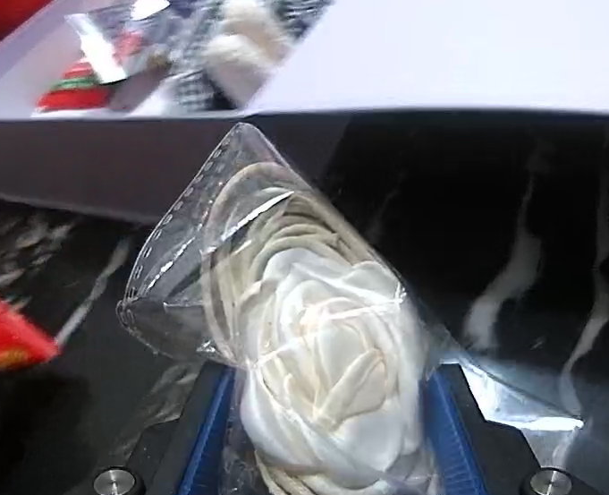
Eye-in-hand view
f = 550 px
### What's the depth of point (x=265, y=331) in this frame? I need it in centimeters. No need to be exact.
11 centimetres

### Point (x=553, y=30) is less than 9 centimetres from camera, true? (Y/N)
N

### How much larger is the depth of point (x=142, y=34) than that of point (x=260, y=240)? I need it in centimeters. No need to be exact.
16 centimetres

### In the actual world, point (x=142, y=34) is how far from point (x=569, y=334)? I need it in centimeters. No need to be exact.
26 centimetres

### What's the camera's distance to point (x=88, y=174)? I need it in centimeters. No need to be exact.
22 centimetres

